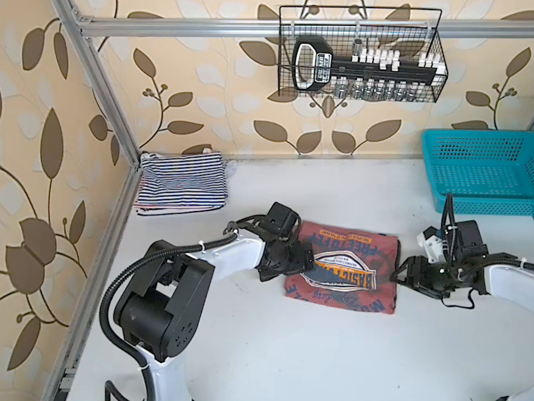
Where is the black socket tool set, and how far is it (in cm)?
(362, 74), 86.3 cm
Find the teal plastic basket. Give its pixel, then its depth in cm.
(497, 173), 119.3 cm
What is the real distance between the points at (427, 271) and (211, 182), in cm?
60.8
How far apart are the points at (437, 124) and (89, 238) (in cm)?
99.6
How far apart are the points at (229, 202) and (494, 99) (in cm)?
78.8
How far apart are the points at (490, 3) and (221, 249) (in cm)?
80.7
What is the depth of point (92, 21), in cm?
92.8
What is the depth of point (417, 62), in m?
0.836
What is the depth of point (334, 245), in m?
1.012
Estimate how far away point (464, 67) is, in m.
1.038
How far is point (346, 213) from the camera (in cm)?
108.3
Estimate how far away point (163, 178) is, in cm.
110.6
